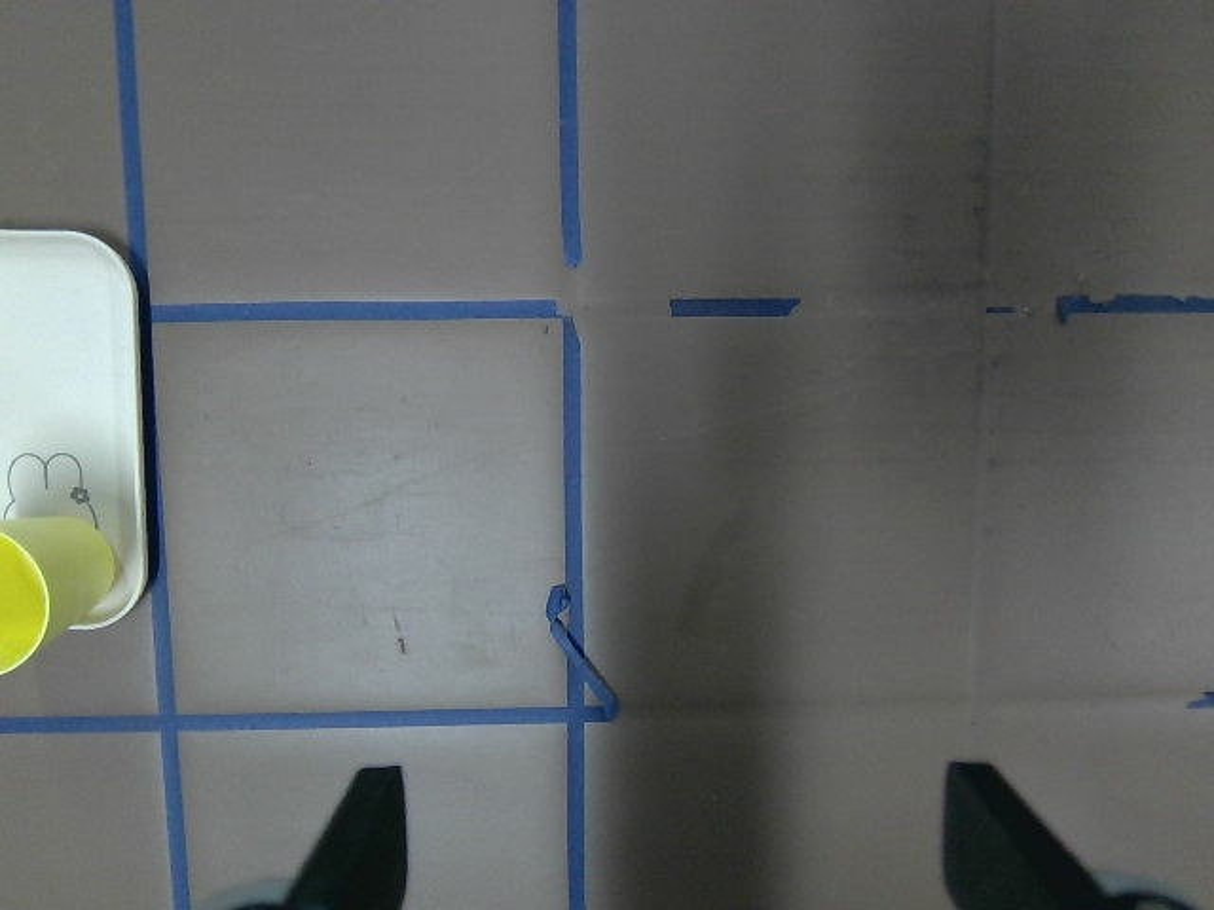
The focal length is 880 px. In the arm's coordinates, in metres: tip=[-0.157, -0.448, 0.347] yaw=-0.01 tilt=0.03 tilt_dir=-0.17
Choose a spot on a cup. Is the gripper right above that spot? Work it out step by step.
Cup: pixel (57, 560)
Spot straight below the gripper: (618, 491)
Gap right in the picture ≈ -0.284 m
Gap up in the picture ≈ -0.020 m
Picture right, in the arm's axes = (cos(yaw), sin(yaw)) = (cos(-0.01), sin(-0.01)) = (1.000, -0.010)
Picture up, in the arm's axes = (-sin(yaw), cos(yaw)) = (0.010, 1.000)
Move = gap right * picture right + gap up * picture up = -0.284 * (1.000, -0.010) + (-0.020) * (0.010, 1.000) = (-0.284, -0.017) m
New position = tip + move = (-0.157, -0.448) + (-0.284, -0.017) = (-0.441, -0.465) m
Length of the move = sqrt((-0.284)^2 + (-0.017)^2) = 0.285 m
Lined up (within 0.02 m)? 0.285 >= 0.02, so no
